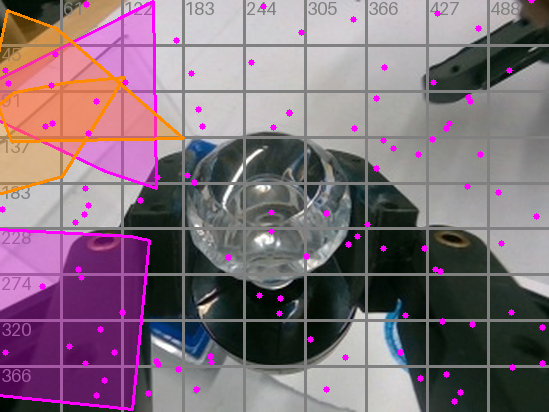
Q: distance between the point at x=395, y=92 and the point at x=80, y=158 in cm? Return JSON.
{"estimate_cm": 24.6}
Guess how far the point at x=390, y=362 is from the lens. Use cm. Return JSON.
{"estimate_cm": 19.2}
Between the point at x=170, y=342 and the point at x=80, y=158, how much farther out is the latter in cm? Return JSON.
{"estimate_cm": 3.0}
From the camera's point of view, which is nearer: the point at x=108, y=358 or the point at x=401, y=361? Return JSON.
{"estimate": "point at x=108, y=358"}
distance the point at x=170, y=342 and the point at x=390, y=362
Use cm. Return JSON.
{"estimate_cm": 11.1}
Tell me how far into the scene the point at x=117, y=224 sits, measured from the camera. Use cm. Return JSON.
{"estimate_cm": 24.8}
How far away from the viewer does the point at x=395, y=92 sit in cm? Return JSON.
{"estimate_cm": 31.4}
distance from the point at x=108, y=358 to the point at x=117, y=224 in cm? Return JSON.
{"estimate_cm": 21.6}
